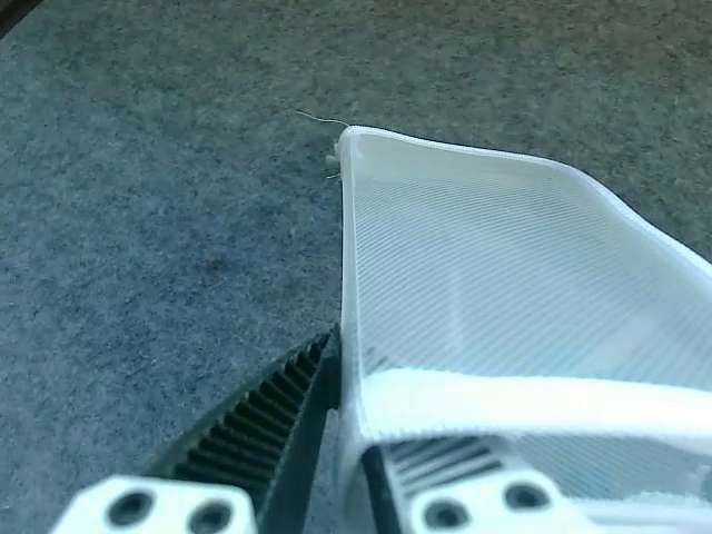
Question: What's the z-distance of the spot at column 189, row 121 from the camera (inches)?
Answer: 14.4 in.

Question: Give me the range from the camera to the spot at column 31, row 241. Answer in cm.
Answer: 33.1 cm.

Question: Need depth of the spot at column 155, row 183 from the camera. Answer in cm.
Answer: 34.6 cm.

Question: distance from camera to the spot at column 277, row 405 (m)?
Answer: 0.099 m.

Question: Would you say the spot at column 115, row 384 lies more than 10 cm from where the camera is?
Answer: Yes.

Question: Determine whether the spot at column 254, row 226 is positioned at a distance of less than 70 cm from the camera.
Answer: Yes.

